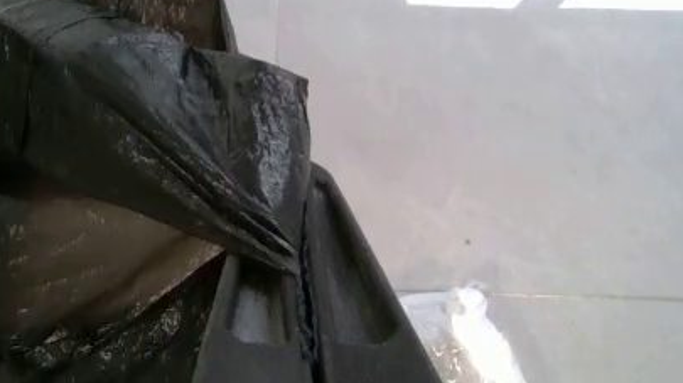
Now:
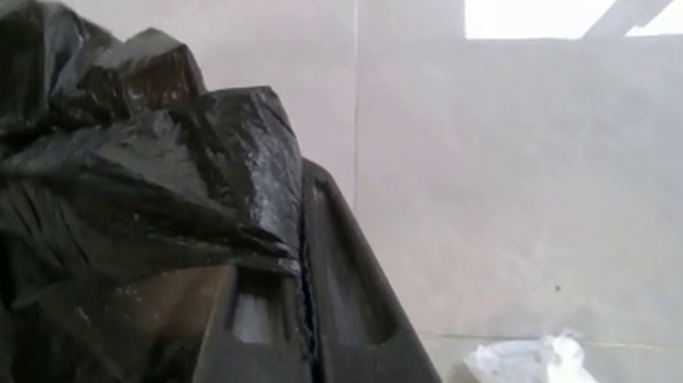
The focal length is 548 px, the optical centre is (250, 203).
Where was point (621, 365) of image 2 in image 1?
[522, 314]
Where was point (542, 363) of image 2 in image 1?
[447, 314]
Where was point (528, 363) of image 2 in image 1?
[435, 314]
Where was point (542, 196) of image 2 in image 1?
[456, 150]
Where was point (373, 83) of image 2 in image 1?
[294, 32]
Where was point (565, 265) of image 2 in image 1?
[475, 219]
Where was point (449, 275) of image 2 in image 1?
[364, 229]
